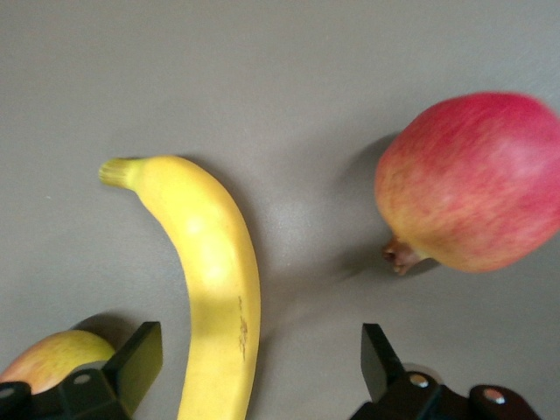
wrist frame vert delta from the gripper axis to the banana at (199, 216):
Up by 6.0 cm
fingertips to the banana at (199, 216) along approach axis:
1.3 cm
required lateral move for the banana at (199, 216):
Left
